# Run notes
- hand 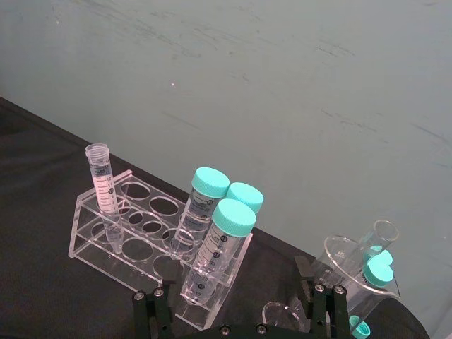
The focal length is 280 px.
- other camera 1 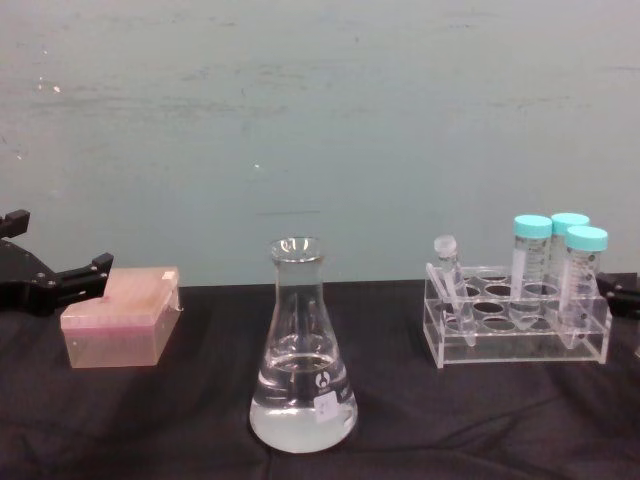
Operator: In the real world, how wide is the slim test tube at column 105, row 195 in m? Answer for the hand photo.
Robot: 0.016m.
